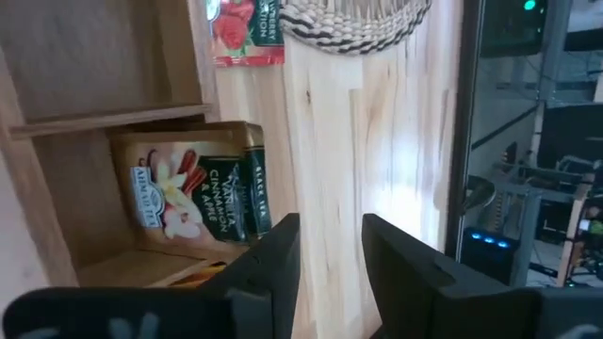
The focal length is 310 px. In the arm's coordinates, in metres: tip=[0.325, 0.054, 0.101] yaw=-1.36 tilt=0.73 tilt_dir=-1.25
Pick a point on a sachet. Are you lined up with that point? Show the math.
Sachet: at (192, 194)
Going straight down, the gripper lands at: (267, 192)
Offset right in the picture: about -0.024 m
Offset up in the picture: about -0.003 m
Picture right, in the arm's axes = (cos(yaw), sin(yaw)) = (cos(-1.36), sin(-1.36)) = (0.209, -0.978)
Picture up, in the arm's axes = (-sin(yaw), cos(yaw)) = (0.978, 0.209)
Move = offset right * picture right + offset up * picture up = -0.024 * (0.209, -0.978) + (-0.003) * (0.978, 0.209) = (-0.008, 0.023) m
Goal = tip + move = (0.325, 0.054) + (-0.008, 0.023) = (0.317, 0.077) m
Distance to move = sqrt((-0.008)^2 + 0.023^2) = 0.024 m
Lined up (within 0.02 m)? 0.024 >= 0.02, so no
